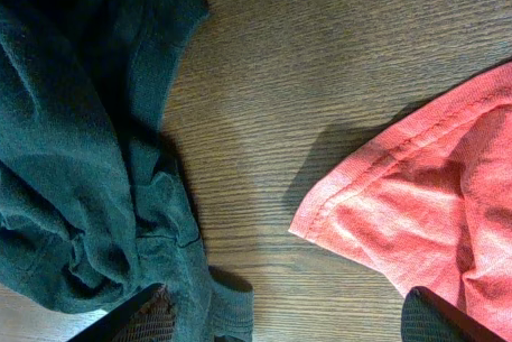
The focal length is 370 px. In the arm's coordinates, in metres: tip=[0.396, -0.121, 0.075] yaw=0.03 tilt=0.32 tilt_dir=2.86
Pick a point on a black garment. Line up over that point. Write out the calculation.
Black garment: pixel (59, 193)
Where the gripper would land: (338, 198)
Gap right in the picture ≈ -0.122 m
Gap up in the picture ≈ 0.000 m
Picture right, in the arm's axes = (cos(yaw), sin(yaw)) = (cos(0.03), sin(0.03)) = (1.000, 0.030)
Picture up, in the arm's axes = (-sin(yaw), cos(yaw)) = (-0.030, 1.000)
Move = gap right × picture right + gap up × picture up = -0.122 × (1.000, 0.030) + 0.000 × (-0.030, 1.000) = (-0.122, -0.004) m
Goal = tip + move = (0.396, -0.121) + (-0.122, -0.004) = (0.274, -0.125) m
Distance to move = √((-0.122)² + (-0.004)²) = 0.122 m
Already lined up (within 0.02 m)? 0.122 ≥ 0.02, so no
